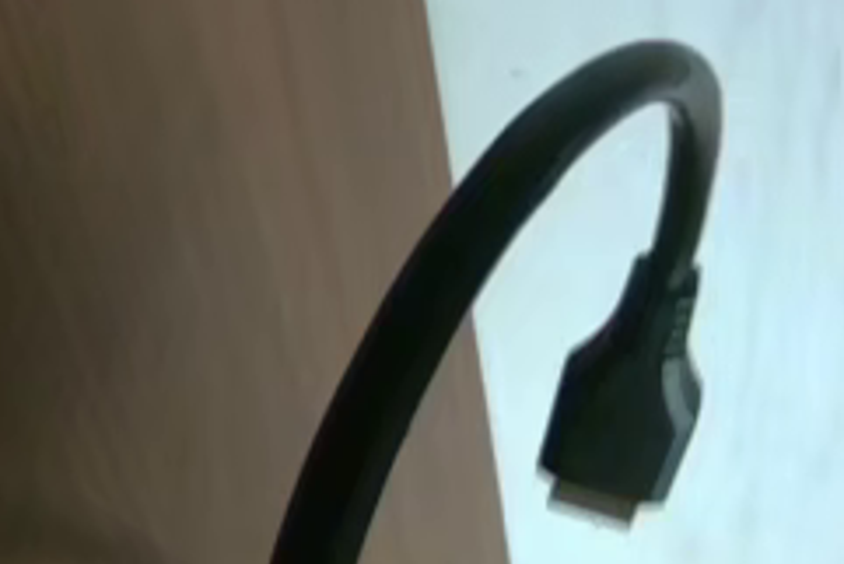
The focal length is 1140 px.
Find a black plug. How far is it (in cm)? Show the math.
Location: (625, 404)
Opposite edges: (565, 367), (699, 407)
Apparent size = √((699 - 565)² + (407 - 367)²) = 140 px
Real size ≈ 2.3 cm
Depth = focal length × real size / apparent size = 1140 × 2.3 / 140 = 18.7 cm
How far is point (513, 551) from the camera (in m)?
0.643
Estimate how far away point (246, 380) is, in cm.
35.3
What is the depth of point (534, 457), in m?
0.580
